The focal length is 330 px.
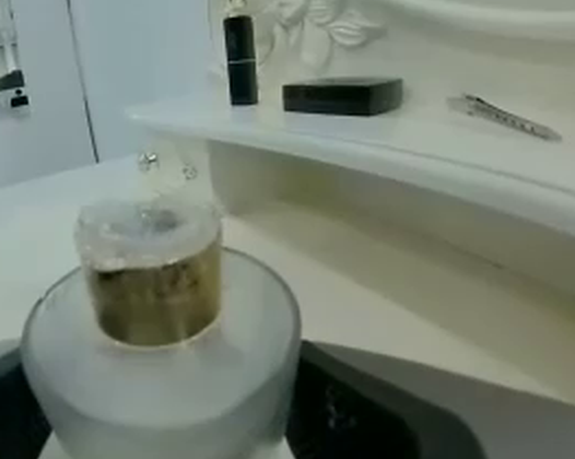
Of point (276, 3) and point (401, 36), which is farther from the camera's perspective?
point (276, 3)

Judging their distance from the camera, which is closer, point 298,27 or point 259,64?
point 298,27

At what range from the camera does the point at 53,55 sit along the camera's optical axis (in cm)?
100.5

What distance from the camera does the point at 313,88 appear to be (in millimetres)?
205

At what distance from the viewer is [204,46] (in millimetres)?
417

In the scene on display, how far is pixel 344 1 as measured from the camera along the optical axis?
9.11 inches

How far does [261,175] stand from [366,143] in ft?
0.503

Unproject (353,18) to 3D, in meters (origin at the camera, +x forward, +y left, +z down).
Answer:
(0.235, -0.060, -0.158)

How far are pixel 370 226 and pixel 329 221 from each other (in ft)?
0.106

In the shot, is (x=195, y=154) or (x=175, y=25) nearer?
(x=195, y=154)

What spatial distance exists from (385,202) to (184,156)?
0.545ft

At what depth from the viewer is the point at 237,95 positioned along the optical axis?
26.0cm

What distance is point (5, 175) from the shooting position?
109.2cm

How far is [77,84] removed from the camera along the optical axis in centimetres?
112.1

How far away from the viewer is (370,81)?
20.7 cm

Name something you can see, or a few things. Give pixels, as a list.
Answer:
- raised shelf [508, 182]

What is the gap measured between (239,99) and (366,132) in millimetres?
138

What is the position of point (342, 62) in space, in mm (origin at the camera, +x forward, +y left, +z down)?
(262, -51, -134)
